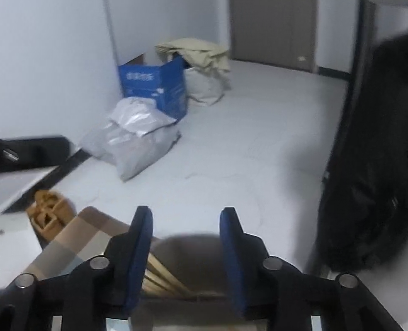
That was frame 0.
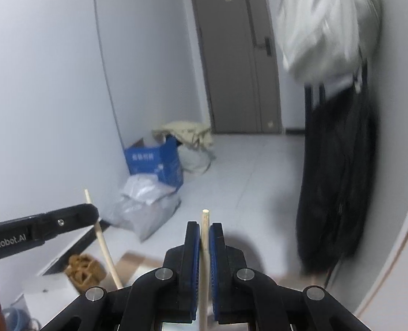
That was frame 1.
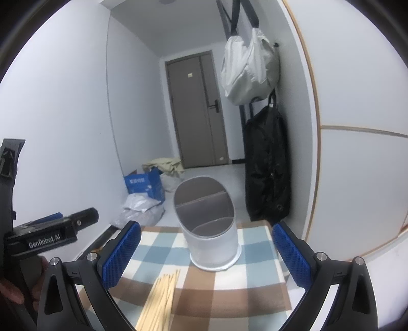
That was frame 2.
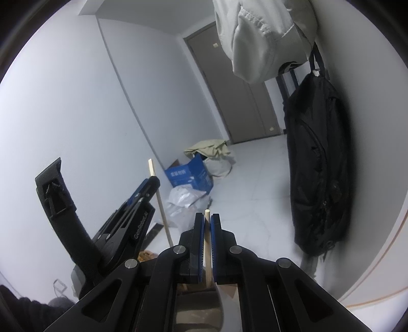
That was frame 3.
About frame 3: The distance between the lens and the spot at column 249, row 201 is 111.2 cm.
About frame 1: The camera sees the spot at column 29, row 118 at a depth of 78.2 cm.
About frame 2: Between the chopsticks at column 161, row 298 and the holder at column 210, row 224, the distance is 17.4 cm.
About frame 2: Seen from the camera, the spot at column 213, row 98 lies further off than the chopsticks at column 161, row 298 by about 199.2 cm.
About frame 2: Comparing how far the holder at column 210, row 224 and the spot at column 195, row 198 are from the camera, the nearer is the holder at column 210, row 224.
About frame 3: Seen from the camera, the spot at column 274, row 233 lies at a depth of 77.9 cm.
